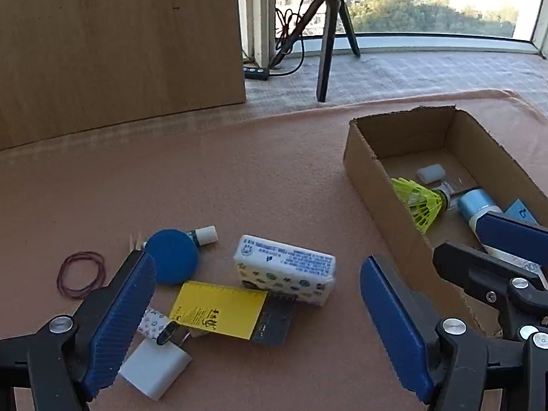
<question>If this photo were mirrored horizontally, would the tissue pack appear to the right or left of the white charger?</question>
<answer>Left</answer>
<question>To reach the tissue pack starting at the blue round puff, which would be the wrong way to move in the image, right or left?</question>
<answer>Left</answer>
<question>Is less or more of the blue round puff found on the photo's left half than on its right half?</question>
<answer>More</answer>
